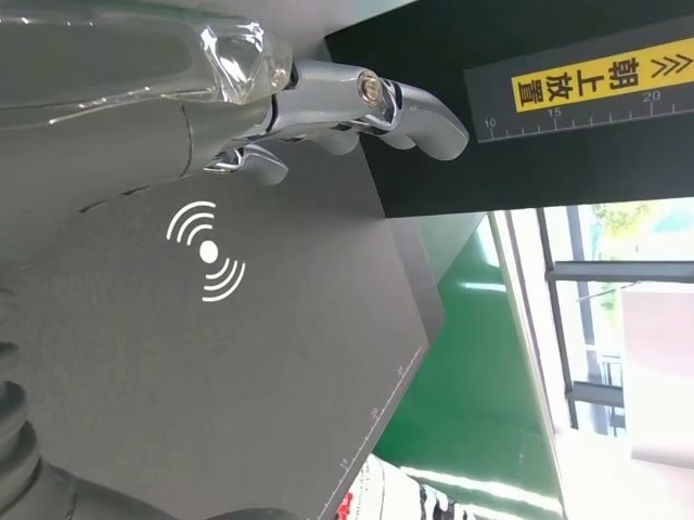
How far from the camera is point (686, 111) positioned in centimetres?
20.0

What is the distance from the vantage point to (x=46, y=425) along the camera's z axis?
146mm

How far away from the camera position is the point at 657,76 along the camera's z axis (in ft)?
0.653

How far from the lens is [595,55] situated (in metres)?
0.206

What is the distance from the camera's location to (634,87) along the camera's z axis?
20.5cm

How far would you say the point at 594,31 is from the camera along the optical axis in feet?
0.664

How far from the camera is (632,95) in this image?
0.682 feet

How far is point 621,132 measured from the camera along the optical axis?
21.8cm
